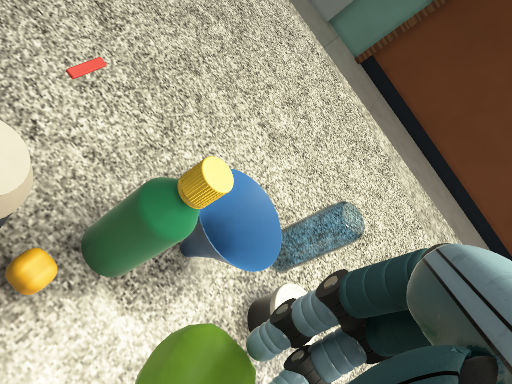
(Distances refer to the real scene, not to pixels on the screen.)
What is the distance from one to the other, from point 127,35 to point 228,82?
0.180 metres

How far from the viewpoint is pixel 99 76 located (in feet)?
1.817

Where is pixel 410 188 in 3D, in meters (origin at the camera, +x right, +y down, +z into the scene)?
(0.365, -0.008, 1.073)

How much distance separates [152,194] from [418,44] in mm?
3668

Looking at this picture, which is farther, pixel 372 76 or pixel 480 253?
pixel 372 76

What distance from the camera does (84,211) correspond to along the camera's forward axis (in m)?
0.465

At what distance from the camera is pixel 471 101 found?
3614 millimetres

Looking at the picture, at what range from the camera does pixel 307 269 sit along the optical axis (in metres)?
0.678

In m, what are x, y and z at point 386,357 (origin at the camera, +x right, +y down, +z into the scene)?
(0.042, 0.053, 0.146)

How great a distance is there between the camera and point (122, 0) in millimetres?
641

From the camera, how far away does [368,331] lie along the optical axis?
0.471 ft

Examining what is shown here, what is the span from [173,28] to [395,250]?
0.577 metres

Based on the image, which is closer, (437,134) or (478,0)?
(478,0)

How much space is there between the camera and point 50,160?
0.462m

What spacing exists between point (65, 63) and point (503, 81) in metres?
3.665

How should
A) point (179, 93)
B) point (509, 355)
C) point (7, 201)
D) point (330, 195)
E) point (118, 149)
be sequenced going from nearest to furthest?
1. point (509, 355)
2. point (7, 201)
3. point (118, 149)
4. point (179, 93)
5. point (330, 195)

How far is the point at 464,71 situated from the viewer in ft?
11.582

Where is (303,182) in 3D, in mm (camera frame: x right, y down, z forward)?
(80, -16, 768)

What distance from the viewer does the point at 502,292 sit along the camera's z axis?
0.083m

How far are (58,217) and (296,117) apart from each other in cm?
50.7

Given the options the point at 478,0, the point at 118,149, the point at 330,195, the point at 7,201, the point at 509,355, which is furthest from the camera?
the point at 478,0

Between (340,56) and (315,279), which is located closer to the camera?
(315,279)

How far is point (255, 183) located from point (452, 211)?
3767 millimetres
